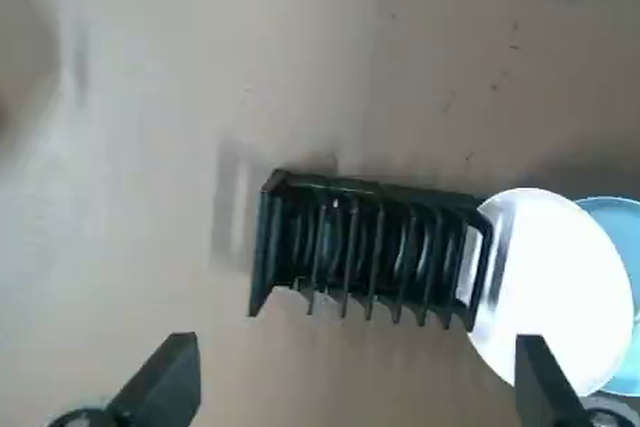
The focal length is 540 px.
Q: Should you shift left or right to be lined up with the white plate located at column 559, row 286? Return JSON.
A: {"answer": "right"}
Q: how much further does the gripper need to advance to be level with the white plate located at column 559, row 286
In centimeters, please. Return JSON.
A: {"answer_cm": 30.9}
